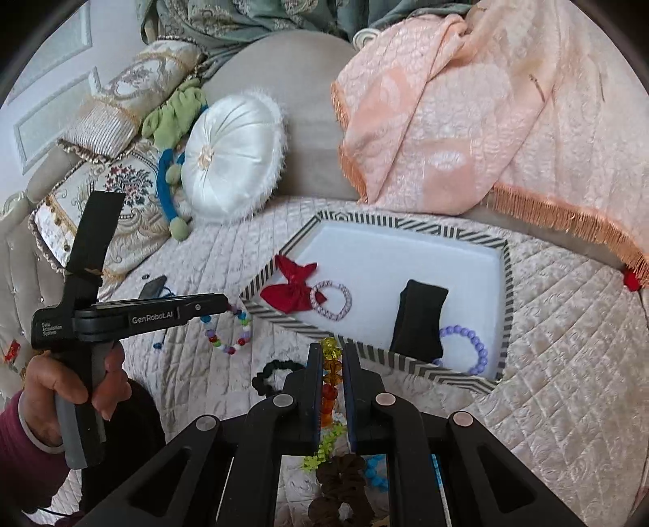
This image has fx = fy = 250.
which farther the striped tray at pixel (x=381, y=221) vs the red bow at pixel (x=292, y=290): the striped tray
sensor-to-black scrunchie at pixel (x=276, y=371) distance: 27.7 centimeters
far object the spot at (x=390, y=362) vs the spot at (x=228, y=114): the spot at (x=228, y=114)
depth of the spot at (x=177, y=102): 59.7 centimeters
